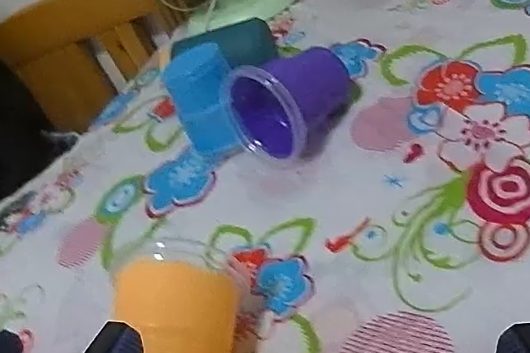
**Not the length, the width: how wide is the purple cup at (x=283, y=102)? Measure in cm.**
9.1 centimeters

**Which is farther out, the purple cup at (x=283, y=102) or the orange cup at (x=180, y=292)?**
The purple cup

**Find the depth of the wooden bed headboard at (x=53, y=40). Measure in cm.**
89.1 centimeters

